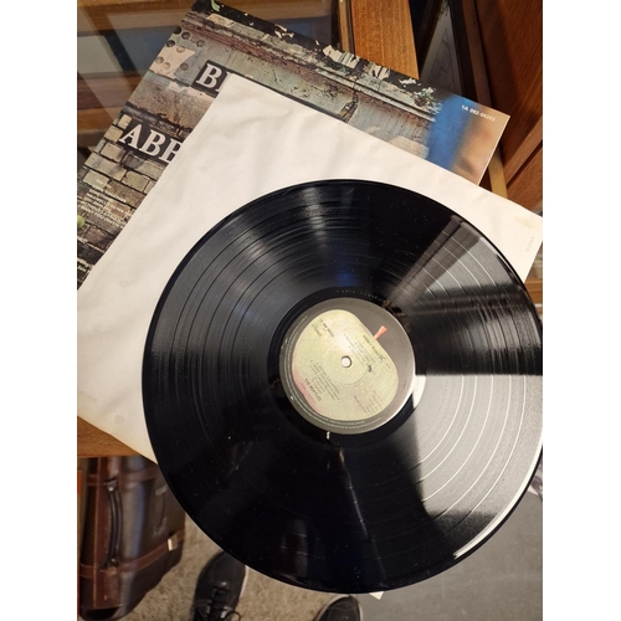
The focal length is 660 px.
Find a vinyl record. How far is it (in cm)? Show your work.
Position in the image: (344, 385)
Endpoints: (281, 191), (407, 583)
Size in pixels = √((407 − 281)² + (583 − 191)²) = 412 px
Physical size ≈ 29.4 cm
Depth = focal length × physical size / size in pixels = 660 × 29.4 / 412 = 47.1 cm
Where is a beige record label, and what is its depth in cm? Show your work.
Position in the image: (347, 365)
Endpoints: (306, 312), (389, 419)
Size in pixels = √((389 − 306)² + (419 − 312)²) = 135 px
Physical size ≈ 10.2 cm
Depth = focal length × physical size / size in pixels = 660 × 10.2 / 135 = 49.9 cm
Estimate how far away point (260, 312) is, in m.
0.48
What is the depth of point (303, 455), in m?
0.47
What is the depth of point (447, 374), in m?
0.47
